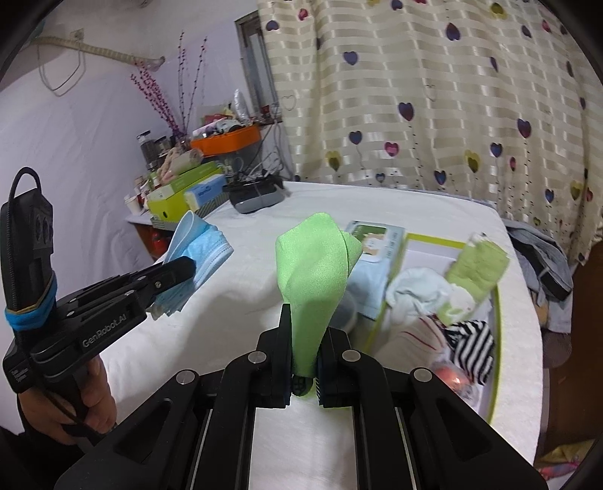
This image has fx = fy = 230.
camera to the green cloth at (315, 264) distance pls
10.7 cm

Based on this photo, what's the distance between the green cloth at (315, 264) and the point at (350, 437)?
19.0 cm

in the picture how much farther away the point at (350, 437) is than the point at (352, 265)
6.0 cm

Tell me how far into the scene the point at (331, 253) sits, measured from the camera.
10.8 cm

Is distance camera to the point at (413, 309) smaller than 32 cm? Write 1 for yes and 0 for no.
1

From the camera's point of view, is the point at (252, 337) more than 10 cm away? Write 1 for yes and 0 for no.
1

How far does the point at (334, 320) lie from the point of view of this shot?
23.2 cm

